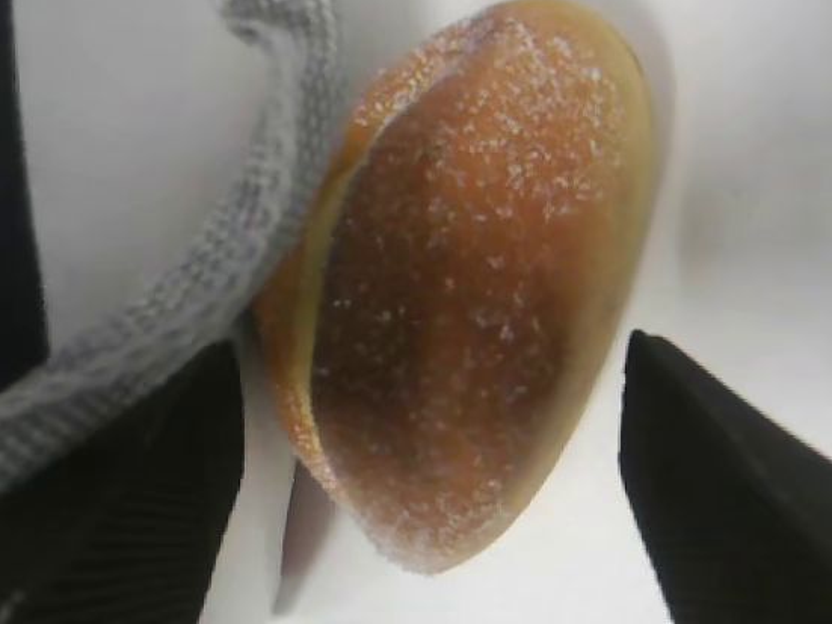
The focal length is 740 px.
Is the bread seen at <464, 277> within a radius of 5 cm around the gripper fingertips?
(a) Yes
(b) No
a
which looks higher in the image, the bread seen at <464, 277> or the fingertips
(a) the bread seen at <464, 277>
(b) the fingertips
a
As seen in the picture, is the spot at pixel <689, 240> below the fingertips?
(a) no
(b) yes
a
